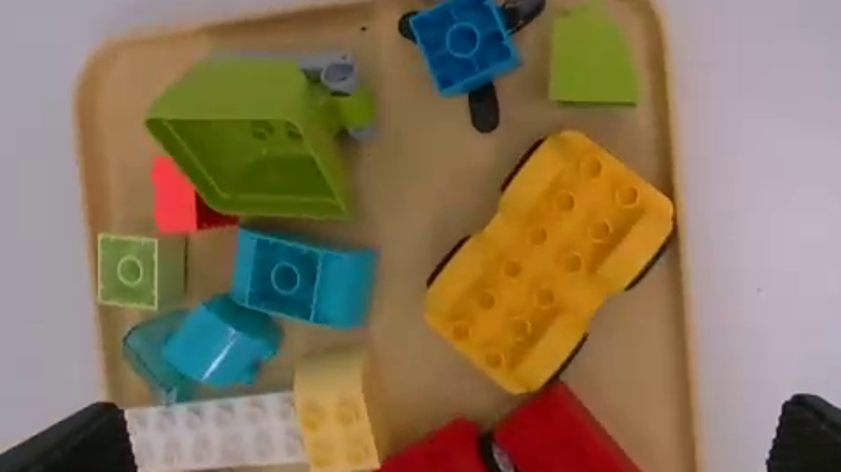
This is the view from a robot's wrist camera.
(1) In terms of horizontal position, is the gripper to the right of the wooden tray at (684, 376)? Return a boolean.
Solution: False
(2) Getting the pale yellow block at (341, 413) to the wooden tray at (684, 376) means moving it which way on screen, right or left?
Solution: Right.
